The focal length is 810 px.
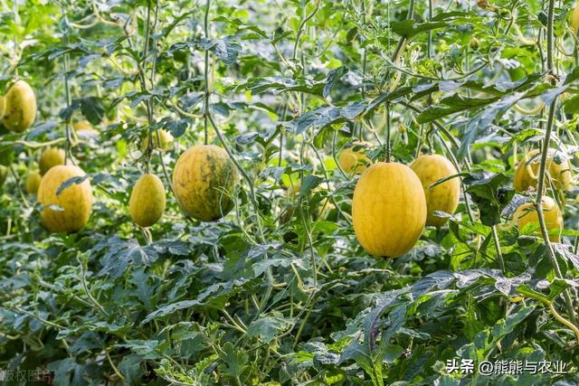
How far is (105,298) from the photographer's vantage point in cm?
250

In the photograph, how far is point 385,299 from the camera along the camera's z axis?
148 centimetres

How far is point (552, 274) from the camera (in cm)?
153

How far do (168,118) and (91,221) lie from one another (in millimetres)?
1123

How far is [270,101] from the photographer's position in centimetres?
512

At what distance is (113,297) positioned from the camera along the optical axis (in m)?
2.28

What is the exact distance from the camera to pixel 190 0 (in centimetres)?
294

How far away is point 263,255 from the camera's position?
6.63 feet

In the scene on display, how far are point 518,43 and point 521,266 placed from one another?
0.74m

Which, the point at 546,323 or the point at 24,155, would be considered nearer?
the point at 546,323

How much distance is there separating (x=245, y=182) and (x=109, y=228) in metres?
0.92

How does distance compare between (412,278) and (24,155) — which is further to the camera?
(24,155)

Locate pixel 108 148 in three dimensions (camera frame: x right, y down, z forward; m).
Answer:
(-0.86, -0.21, 3.87)

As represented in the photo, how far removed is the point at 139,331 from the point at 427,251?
2.72ft

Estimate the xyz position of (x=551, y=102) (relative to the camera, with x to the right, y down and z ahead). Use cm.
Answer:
(38, -13, 117)

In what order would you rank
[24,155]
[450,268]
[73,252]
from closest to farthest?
[450,268]
[73,252]
[24,155]

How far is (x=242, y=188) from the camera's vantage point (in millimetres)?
2207

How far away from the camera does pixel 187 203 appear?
7.38 feet

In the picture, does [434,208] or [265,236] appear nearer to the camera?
[434,208]

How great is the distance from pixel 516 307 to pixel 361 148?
0.63 meters

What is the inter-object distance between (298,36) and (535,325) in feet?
2.86

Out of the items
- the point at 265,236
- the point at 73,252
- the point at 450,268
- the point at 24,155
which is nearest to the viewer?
the point at 450,268

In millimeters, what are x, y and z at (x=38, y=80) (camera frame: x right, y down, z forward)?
(-1227, -553, 3975)
